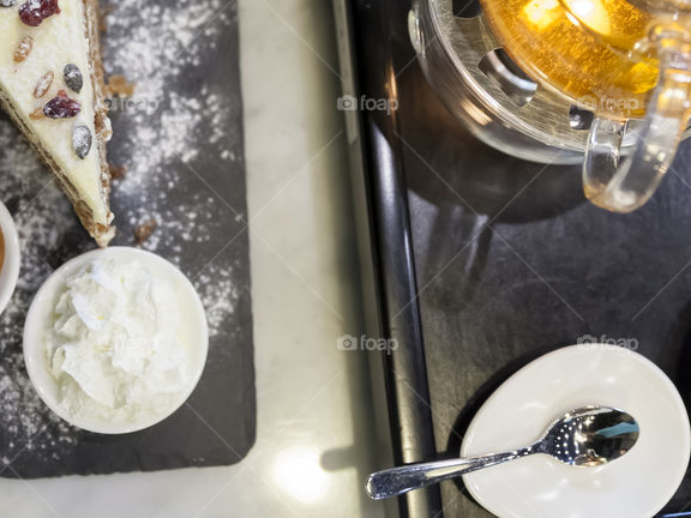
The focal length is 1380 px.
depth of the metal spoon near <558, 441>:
50.1 centimeters
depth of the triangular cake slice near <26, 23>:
52.0 centimeters
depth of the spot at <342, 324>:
55.9 centimeters
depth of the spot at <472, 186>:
52.4 centimeters
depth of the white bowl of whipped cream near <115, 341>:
51.1 centimeters
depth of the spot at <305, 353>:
55.6 centimeters
